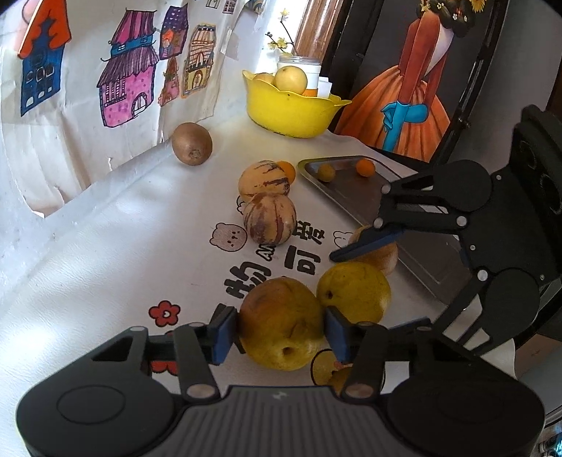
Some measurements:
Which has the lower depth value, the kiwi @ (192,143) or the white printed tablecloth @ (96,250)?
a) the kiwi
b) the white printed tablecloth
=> b)
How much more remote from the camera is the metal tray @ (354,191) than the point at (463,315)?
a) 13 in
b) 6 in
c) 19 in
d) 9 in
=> b)
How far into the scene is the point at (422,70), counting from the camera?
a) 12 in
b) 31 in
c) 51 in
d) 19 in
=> b)
